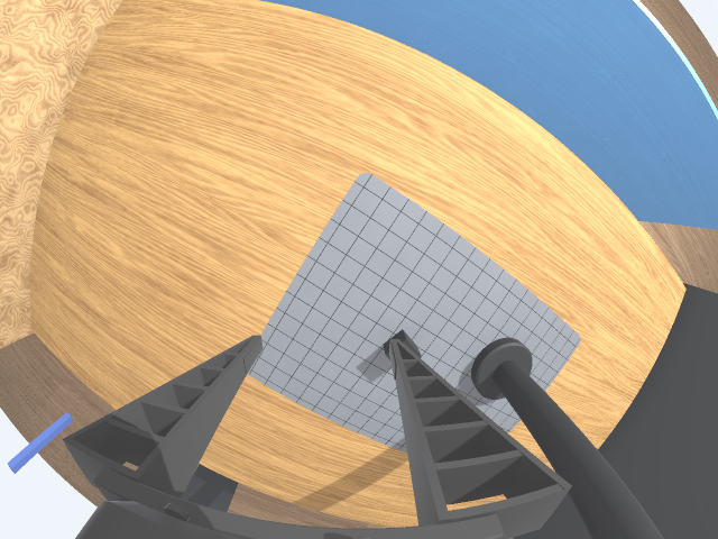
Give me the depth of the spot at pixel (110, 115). Around 285 millimeters.
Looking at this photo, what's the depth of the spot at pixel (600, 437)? Somewhere near 408 millimeters.
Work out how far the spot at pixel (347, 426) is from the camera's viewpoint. Somewhere near 373 millimeters.
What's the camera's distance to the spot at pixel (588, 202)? Close to 320 millimeters.
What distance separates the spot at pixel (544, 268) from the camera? About 336 millimeters from the camera.
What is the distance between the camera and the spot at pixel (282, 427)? Depth: 374 millimeters.
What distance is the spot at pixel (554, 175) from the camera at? Depth: 314 millimeters.
